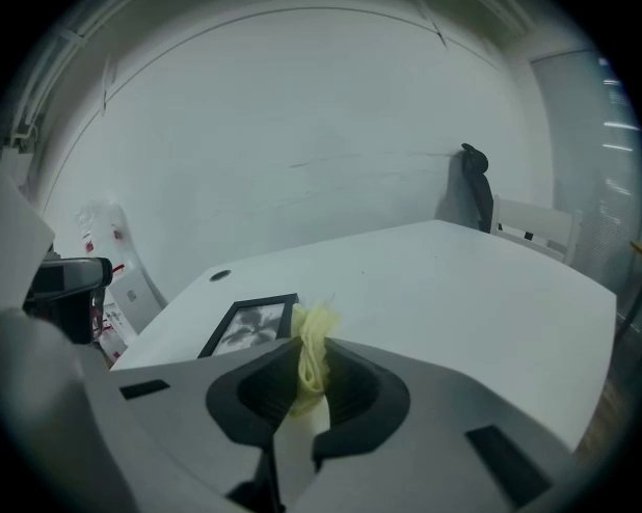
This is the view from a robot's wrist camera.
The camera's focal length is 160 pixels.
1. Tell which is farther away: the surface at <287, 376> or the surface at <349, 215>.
The surface at <349, 215>.
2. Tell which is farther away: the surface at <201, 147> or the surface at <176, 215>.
The surface at <176, 215>.
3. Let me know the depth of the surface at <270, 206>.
It's roughly 70.5cm from the lens.
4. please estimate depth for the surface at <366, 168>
It's roughly 68.5cm from the lens.
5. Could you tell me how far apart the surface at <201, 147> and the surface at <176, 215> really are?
Roughly 38.3cm.
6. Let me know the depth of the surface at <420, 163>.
Depth: 69.1cm.
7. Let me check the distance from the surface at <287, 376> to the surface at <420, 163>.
I'd say 99.5cm.
